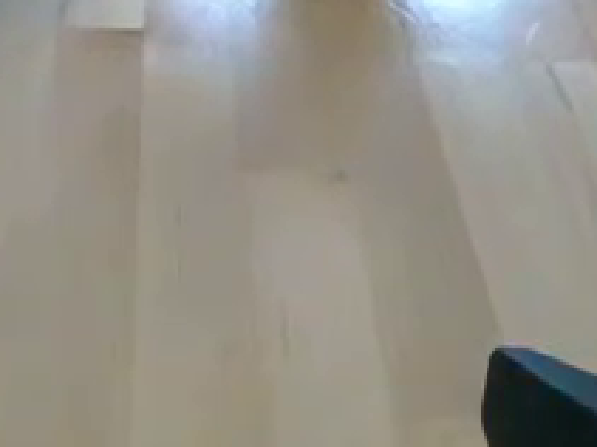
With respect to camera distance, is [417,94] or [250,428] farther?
[417,94]

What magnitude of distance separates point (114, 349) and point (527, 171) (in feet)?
0.701

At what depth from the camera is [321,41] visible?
508 mm

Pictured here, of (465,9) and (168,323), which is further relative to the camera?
(465,9)

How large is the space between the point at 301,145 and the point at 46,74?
0.138m

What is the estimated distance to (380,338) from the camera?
369 mm

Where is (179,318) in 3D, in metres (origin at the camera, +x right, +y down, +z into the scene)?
(-0.048, 0.038, 0.362)

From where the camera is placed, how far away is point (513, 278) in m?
0.401

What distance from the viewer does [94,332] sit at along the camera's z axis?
13.82 inches

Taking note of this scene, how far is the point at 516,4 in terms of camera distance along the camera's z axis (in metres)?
0.553

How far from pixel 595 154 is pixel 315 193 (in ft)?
0.448

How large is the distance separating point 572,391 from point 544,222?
0.338 meters

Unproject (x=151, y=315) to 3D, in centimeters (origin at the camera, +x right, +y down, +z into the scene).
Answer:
(-5.9, 3.7, 36.2)

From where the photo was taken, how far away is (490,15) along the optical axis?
0.541 metres

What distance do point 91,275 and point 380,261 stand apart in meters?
0.121

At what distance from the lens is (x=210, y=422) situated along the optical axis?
33.1 centimetres

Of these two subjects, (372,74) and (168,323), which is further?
(372,74)

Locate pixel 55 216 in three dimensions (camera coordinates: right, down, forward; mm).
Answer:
(-107, -3, 393)

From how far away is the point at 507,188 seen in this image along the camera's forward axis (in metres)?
0.439

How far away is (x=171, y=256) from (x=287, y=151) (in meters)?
0.087

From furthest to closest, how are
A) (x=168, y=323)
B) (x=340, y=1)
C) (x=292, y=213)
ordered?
1. (x=340, y=1)
2. (x=292, y=213)
3. (x=168, y=323)

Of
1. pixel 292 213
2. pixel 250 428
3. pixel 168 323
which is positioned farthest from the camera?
pixel 292 213

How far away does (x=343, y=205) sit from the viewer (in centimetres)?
41.9
